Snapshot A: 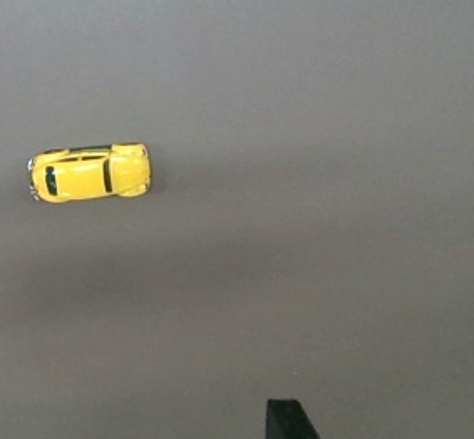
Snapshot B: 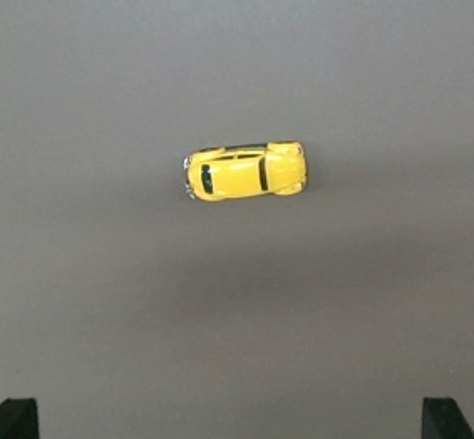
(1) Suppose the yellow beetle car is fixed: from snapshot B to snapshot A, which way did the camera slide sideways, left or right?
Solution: Right
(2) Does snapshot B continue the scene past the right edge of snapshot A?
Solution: No
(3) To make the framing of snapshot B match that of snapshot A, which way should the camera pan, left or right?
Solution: Right
